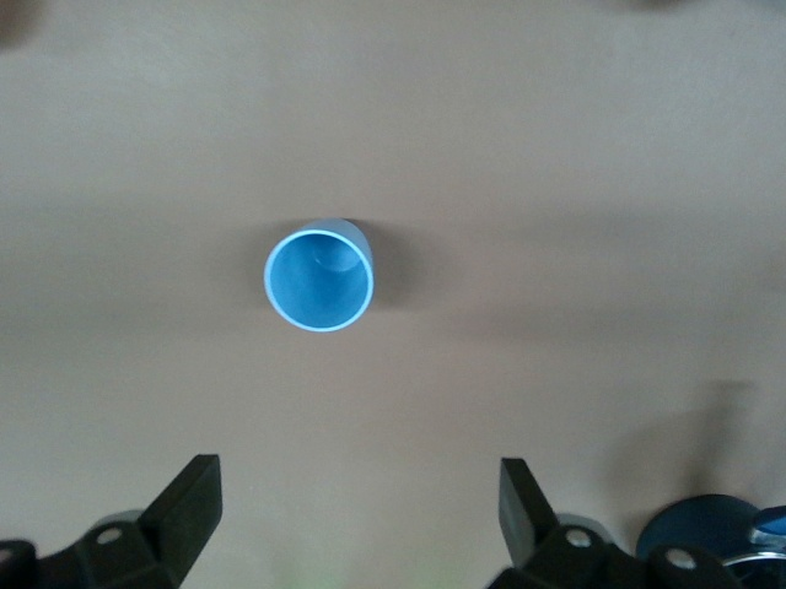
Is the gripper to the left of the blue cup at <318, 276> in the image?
no

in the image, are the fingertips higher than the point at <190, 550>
yes

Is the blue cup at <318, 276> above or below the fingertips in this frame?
above

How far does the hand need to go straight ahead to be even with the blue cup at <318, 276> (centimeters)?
28.2

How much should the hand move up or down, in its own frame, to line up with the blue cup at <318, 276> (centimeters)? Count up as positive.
4.6

